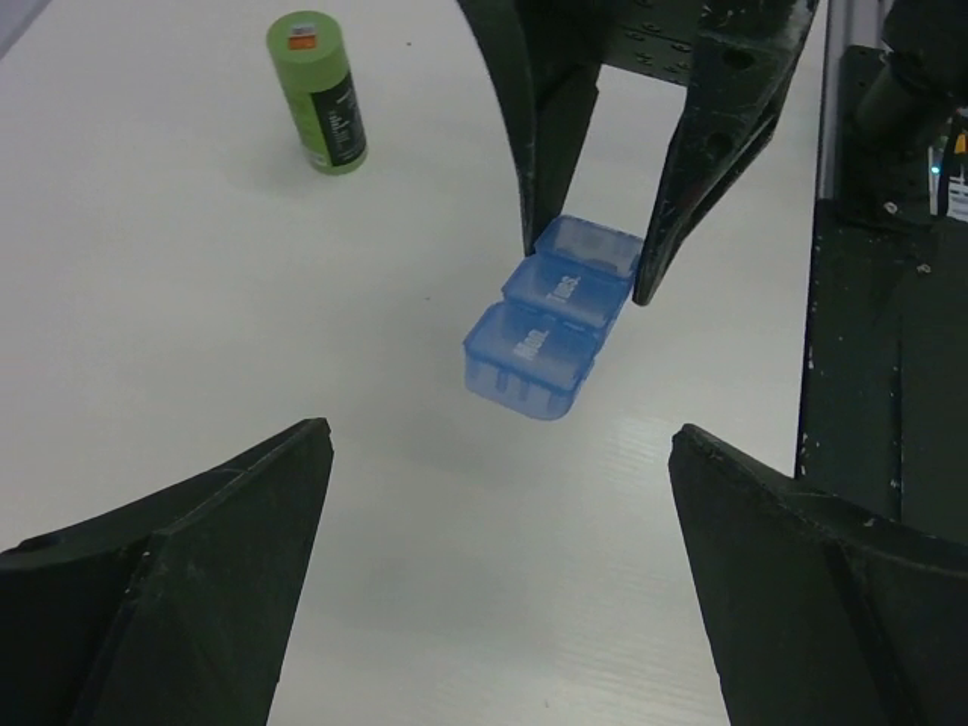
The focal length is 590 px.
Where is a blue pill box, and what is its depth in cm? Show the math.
Location: (536, 341)
Edges: (502, 287), (604, 339)
Size in pixels = sqrt((604 - 502)**2 + (339 - 287)**2) = 114 px
Physical size ~ 4.0 cm
Distance = focal length * physical size / size in pixels = 590 * 4.0 / 114 = 20.7 cm
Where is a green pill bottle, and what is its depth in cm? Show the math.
Location: (304, 41)
Edges: (288, 103), (351, 82)
Size in pixels = sqrt((351 - 288)**2 + (103 - 82)**2) = 66 px
Physical size ~ 4.6 cm
Distance = focal length * physical size / size in pixels = 590 * 4.6 / 66 = 41.1 cm
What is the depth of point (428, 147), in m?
0.484
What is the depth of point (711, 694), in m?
0.332
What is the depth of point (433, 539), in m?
0.362
